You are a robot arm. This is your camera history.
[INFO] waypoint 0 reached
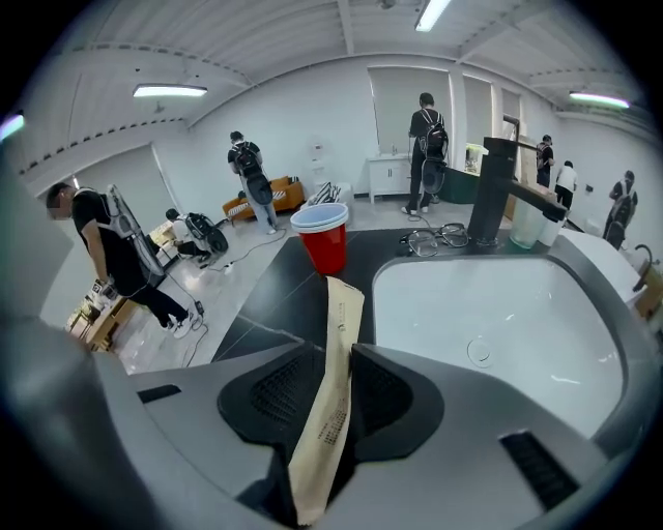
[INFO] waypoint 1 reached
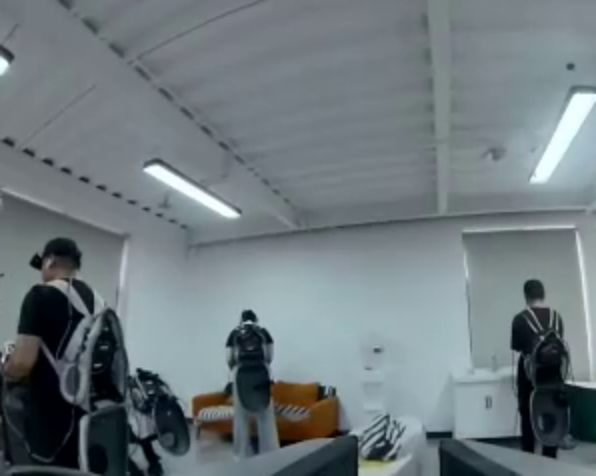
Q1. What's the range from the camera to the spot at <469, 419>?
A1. 2.24 m

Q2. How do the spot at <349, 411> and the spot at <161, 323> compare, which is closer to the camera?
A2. the spot at <349, 411>

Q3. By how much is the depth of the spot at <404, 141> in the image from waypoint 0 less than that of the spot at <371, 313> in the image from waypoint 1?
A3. 1.23 m

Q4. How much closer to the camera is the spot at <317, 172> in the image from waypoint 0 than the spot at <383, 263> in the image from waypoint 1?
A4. 0.99 m

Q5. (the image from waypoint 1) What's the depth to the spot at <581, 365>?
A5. 2.21 m

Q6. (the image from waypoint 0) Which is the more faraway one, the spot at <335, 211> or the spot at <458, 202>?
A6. the spot at <458, 202>

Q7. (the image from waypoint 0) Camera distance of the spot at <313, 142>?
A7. 2.34 m

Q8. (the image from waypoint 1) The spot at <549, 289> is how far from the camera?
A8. 2.66 m

